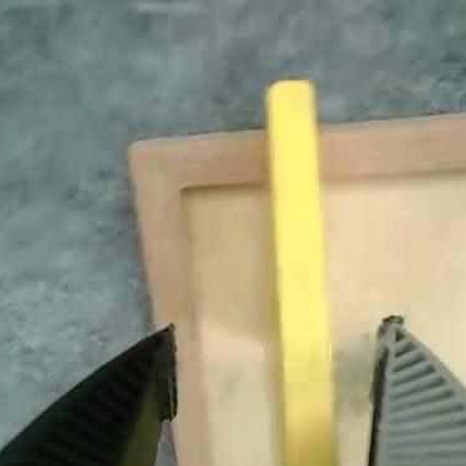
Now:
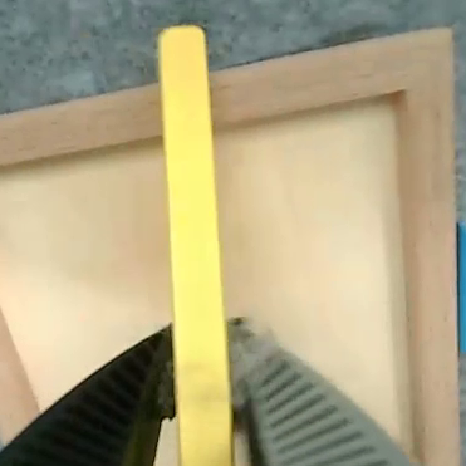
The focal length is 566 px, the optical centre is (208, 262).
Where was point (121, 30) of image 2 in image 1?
[383, 61]
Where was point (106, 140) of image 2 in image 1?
[354, 167]
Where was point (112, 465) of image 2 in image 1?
on the gripper
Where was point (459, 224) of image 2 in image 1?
out of view
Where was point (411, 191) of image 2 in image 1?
out of view
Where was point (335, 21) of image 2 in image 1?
out of view
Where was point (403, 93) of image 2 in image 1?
out of view
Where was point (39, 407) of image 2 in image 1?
[210, 415]
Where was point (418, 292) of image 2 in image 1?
out of view
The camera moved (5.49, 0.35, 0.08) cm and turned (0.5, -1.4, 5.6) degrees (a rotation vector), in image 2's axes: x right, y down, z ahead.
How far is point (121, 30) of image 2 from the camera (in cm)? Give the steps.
In image 1: (383, 61)
Lens distortion: small
Without the rotation = (383, 61) rotated by (-0.5, 1.4, -5.6) degrees = (377, 48)
Parallax in x = 377 - 121 = 256 px
Pixels from centre = 377 - 208 = 169 px
Depth = (focal length * move right - pixels from centre * move ahead) / parallax = (566 * 5.49 - 169 * 0.08) / 256 = (3107.34 - 13.52) / 256 = 3093.82 / 256 = 12.1 cm
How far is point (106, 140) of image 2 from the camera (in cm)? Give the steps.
In image 1: (354, 167)
Lens distortion: small
Without the rotation = (354, 167) rotated by (-0.5, 1.4, -5.6) degrees = (359, 157)
Parallax in x = 359 - 106 = 253 px
Pixels from centre = 359 - 208 = 151 px
Depth = (focal length * move right - pixels from centre * move ahead) / parallax = (566 * 5.49 - 151 * 0.08) / 253 = (3107.34 - 12.08) / 253 = 3095.26 / 253 = 12.2 cm
